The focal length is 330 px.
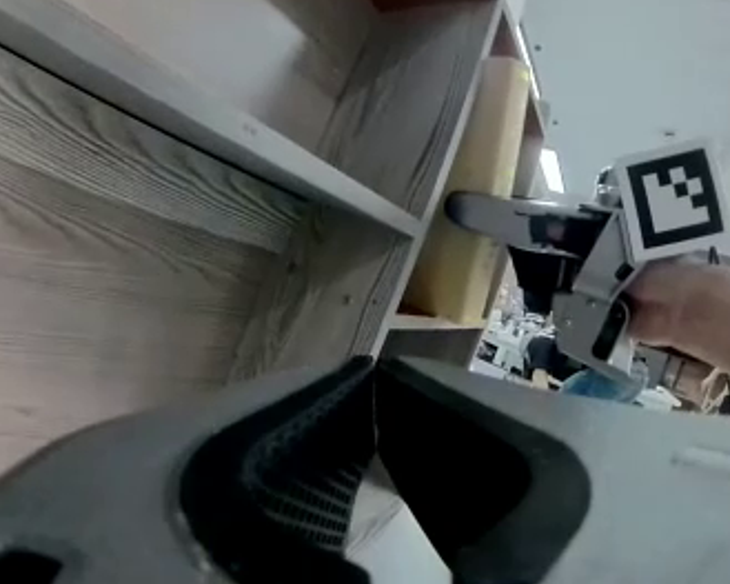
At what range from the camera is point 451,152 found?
21.6 cm

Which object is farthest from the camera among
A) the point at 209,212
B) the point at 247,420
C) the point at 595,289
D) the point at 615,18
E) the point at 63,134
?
the point at 615,18

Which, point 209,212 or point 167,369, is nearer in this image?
point 209,212

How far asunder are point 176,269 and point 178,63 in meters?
0.150

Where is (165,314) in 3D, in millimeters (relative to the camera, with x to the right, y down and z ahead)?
(-155, 24, 247)

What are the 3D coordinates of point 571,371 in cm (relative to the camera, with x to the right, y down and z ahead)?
(105.4, 46.3, 162.7)

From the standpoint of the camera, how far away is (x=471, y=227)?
0.249 metres

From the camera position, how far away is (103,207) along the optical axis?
18.0cm

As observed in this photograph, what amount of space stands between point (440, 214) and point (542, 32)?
2634mm

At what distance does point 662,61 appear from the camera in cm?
148.3

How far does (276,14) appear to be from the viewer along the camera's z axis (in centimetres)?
19.7

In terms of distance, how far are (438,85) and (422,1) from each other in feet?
0.347

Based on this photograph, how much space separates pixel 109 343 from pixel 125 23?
221mm

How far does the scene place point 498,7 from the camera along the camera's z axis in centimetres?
19.8

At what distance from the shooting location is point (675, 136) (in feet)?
7.148

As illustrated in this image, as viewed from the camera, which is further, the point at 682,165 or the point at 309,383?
the point at 682,165

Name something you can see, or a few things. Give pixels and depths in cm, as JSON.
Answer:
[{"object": "book", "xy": [489, 127], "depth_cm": 22.5}]

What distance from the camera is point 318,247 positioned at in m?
0.270
